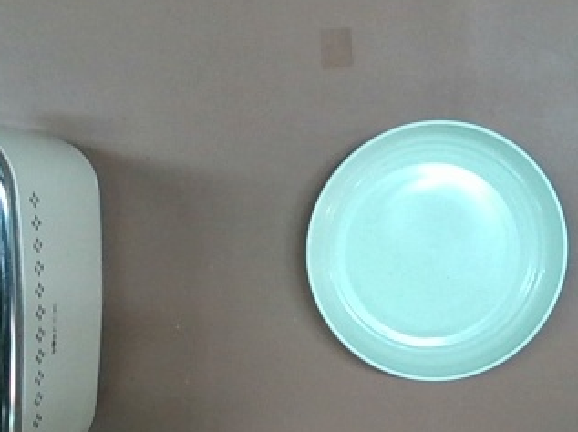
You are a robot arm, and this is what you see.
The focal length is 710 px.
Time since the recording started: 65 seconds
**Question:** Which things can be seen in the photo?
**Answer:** Mint-green plate, cream toaster-like appliance, brown surface, small square patch

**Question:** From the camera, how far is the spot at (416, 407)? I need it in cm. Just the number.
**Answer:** 55.8

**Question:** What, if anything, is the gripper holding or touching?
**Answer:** Nothing in view

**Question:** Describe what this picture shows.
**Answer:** An empty mint-green plate sits on a brown surface, with part of a cream, toaster-like appliance with chrome trim at the left edge.

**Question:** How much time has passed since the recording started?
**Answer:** 65 seconds have passed since the recording started.

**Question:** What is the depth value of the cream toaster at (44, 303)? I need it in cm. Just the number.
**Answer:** 42.1

